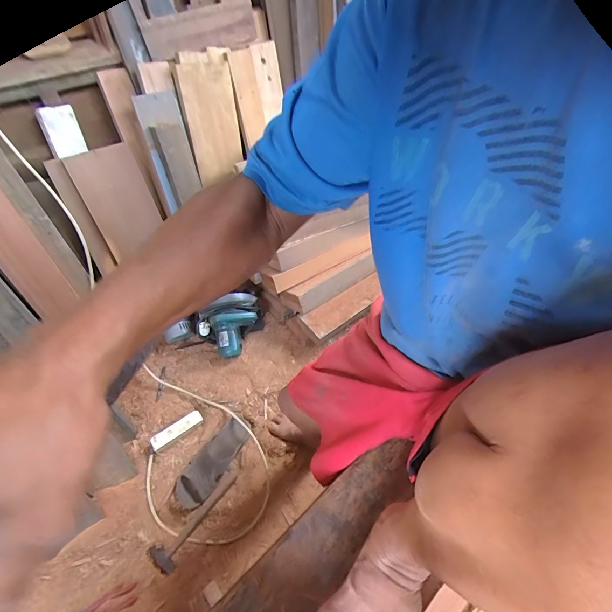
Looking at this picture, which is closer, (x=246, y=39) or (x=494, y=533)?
(x=494, y=533)

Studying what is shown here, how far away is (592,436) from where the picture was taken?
127 mm

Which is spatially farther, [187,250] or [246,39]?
[246,39]

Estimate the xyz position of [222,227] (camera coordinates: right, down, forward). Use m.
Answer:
(-0.063, -0.059, 0.262)

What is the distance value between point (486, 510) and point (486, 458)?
0.078ft

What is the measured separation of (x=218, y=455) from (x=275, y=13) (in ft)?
5.898

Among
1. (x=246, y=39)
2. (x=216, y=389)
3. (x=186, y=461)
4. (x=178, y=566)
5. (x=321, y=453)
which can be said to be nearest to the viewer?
(x=321, y=453)

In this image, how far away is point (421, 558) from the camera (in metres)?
0.308

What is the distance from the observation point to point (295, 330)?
140.5 centimetres

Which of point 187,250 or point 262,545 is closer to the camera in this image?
point 187,250

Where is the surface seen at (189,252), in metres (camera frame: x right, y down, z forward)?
(-0.080, -0.036, 0.241)

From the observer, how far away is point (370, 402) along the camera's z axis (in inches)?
19.13

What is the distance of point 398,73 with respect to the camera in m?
0.216

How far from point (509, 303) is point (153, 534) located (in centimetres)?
112.9

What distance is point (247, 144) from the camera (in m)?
1.702

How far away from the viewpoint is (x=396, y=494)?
1.660 ft

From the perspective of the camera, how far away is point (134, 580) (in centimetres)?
90.4

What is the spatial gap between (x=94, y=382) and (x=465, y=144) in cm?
24.8

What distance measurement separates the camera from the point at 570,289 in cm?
21.5

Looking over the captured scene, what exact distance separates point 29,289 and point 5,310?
0.468 feet

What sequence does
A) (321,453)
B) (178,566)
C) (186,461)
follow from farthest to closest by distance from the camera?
1. (186,461)
2. (178,566)
3. (321,453)

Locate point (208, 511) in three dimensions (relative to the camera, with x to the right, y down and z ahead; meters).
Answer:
(-0.281, 0.591, 1.010)

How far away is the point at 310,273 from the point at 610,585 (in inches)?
48.83
